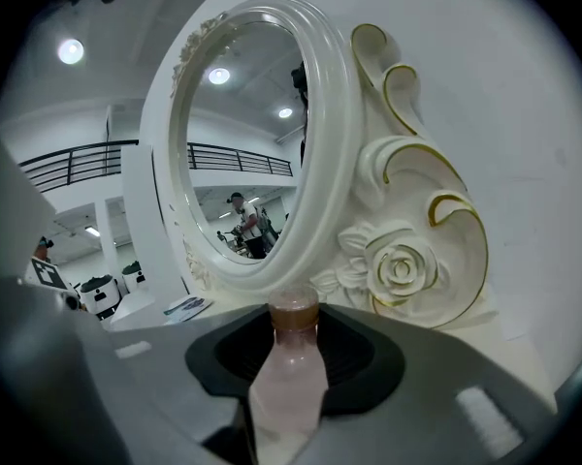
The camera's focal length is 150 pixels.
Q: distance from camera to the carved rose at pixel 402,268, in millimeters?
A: 99
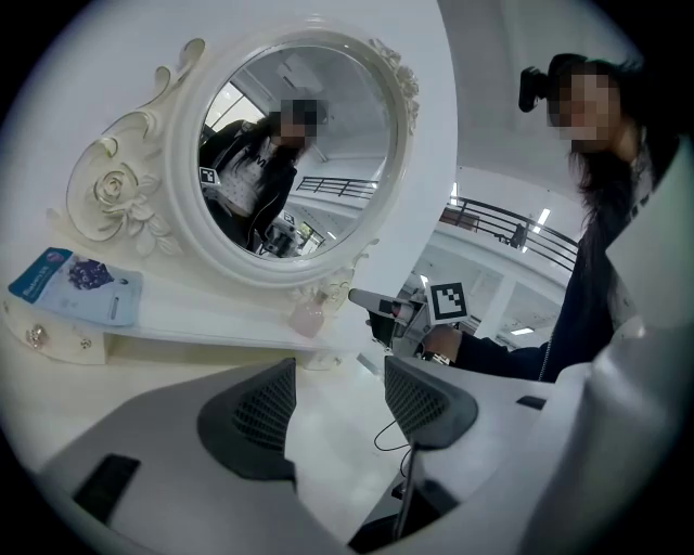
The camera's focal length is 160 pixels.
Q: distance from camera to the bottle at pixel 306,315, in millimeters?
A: 358
